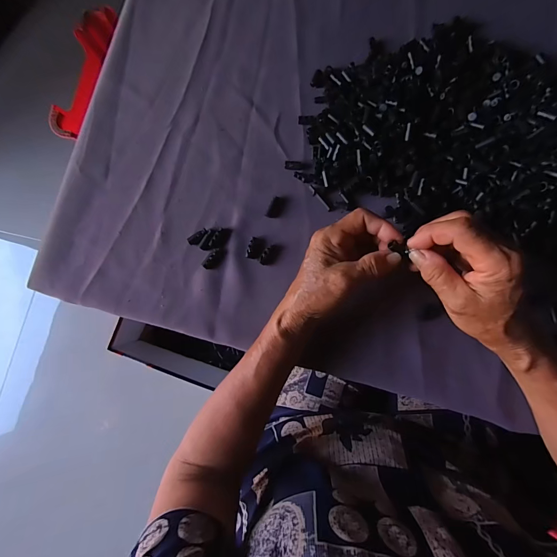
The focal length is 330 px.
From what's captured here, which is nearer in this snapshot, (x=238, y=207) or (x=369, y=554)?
(x=369, y=554)

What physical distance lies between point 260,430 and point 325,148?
0.312m

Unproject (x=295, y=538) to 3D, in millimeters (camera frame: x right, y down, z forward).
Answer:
(12, 181, 226)

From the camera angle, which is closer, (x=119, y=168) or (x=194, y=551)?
(x=194, y=551)

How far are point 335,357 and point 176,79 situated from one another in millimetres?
383

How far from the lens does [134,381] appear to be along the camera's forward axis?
2.030 metres

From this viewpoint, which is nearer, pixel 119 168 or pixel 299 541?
pixel 299 541

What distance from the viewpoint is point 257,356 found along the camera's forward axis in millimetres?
308

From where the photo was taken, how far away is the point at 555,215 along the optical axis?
0.324m

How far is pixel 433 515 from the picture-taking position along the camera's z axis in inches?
10.41

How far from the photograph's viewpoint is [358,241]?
31.1 centimetres

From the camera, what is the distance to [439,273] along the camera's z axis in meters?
0.261

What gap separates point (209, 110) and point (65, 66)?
1293 mm

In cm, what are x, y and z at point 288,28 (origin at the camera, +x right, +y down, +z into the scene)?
(1.2, -30.4, 39.6)

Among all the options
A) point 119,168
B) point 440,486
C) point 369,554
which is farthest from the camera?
point 119,168

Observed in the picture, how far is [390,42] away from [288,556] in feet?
1.652

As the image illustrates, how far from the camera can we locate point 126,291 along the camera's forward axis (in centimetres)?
37.5

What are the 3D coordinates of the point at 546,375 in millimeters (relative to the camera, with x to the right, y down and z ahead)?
(212, 77, 257)

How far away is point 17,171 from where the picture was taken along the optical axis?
51.37 inches

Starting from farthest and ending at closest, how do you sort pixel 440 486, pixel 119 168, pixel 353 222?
pixel 119 168 > pixel 440 486 > pixel 353 222

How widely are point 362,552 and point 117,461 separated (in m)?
2.191

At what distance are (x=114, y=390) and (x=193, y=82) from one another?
2004mm

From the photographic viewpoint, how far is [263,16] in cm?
40.0
